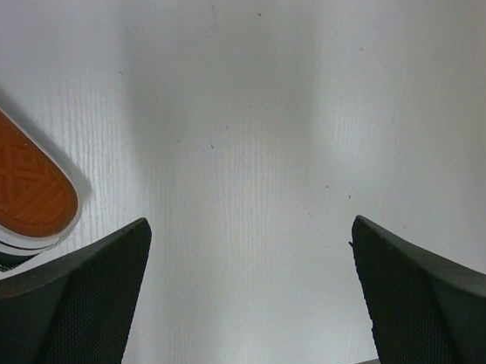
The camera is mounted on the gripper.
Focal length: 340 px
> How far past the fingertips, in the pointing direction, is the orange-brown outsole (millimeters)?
50 millimetres
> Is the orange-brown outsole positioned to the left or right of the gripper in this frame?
left
